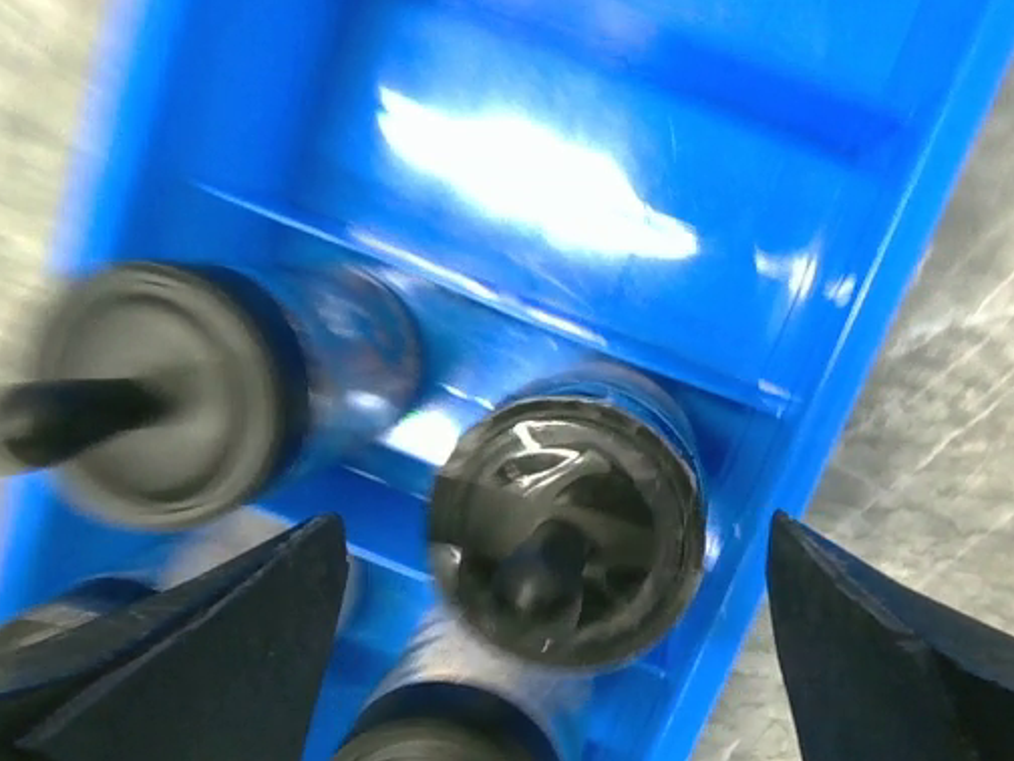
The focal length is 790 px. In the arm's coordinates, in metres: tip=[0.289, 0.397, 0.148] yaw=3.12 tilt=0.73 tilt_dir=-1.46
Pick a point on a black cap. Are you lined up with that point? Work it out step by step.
Black cap: pixel (566, 508)
Going straight down, the gripper lands at: (550, 537)
Gap right in the image ≈ 0.000 m
Gap up in the image ≈ 0.002 m
Image right, in the arm's axes = (cos(yaw), sin(yaw)) = (cos(3.12), sin(3.12)) = (-1.000, 0.022)
Image up, in the arm's axes = (-sin(yaw), cos(yaw)) = (-0.022, -1.000)
Move = gap right × image right + gap up × image up = 0.000 × (-1.000, 0.022) + 0.002 × (-0.022, -1.000) = (0.000, -0.002) m
Target = tip + move = (0.289, 0.397) + (0.000, -0.002) = (0.289, 0.395) m
Distance to move = √(0.000² + (-0.002)²) = 0.002 m
Lined up (within 0.02 m)? 0.002 < 0.02, so yes
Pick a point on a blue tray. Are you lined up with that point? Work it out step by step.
Blue tray: pixel (677, 170)
Going straight down, the gripper lands at: (550, 537)
Gap right in the image ≈ 0.021 m
Gap up in the image ≈ 0.088 m
Image right, in the arm's axes = (cos(yaw), sin(yaw)) = (cos(3.12), sin(3.12)) = (-1.000, 0.022)
Image up, in the arm's axes = (-sin(yaw), cos(yaw)) = (-0.022, -1.000)
Move = gap right × image right + gap up × image up = 0.021 × (-1.000, 0.022) + 0.088 × (-0.022, -1.000) = (-0.023, -0.088) m
Target = tip + move = (0.289, 0.397) + (-0.023, -0.088) = (0.266, 0.309) m
Distance to move = √((-0.023)² + (-0.088)²) = 0.091 m
Lined up (within 0.02 m)? 0.091 ≥ 0.02, so no
